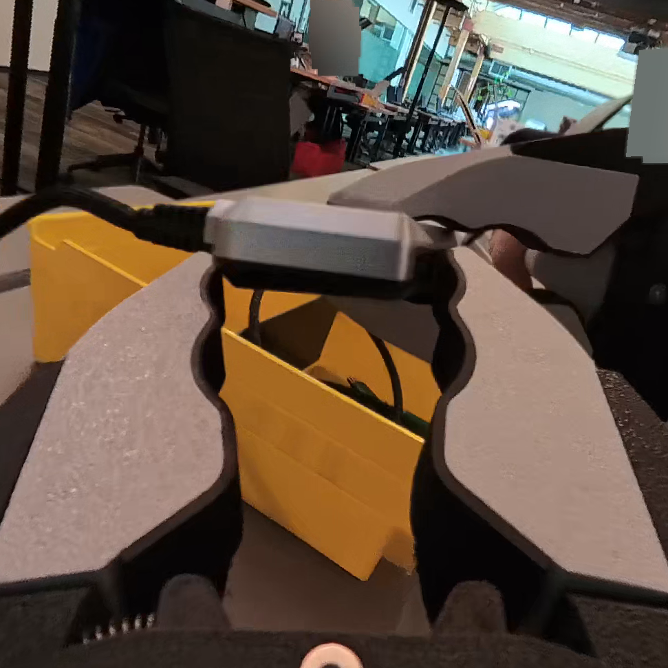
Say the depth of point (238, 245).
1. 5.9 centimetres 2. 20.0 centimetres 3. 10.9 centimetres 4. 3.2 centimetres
3.
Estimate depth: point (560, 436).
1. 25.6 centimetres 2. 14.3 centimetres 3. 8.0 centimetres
3.
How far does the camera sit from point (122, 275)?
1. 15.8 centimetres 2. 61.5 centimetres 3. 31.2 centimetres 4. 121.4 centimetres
3.
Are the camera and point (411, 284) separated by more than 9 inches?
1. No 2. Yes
1.
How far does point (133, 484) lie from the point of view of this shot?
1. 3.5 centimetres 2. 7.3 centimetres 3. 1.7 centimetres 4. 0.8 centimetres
2.
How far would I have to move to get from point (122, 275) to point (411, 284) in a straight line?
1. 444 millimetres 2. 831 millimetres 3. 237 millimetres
3.
